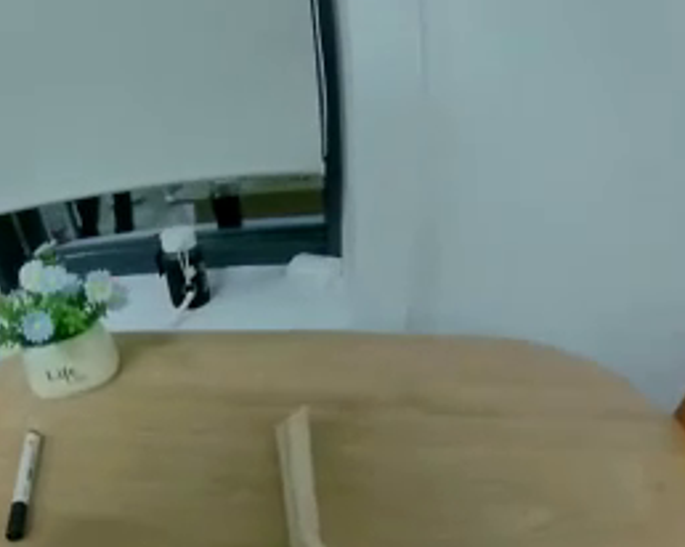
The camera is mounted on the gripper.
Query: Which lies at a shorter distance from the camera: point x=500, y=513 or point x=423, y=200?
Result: Point x=500, y=513.
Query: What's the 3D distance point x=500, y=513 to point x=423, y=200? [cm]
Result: 43.7 centimetres.
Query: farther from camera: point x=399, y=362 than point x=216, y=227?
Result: No.
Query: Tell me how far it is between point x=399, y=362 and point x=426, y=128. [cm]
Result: 32.1 centimetres.
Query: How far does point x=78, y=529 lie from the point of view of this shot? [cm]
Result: 24.0 centimetres.
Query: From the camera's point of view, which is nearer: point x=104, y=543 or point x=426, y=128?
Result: Point x=104, y=543.
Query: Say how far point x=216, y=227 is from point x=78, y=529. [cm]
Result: 96.3 centimetres.
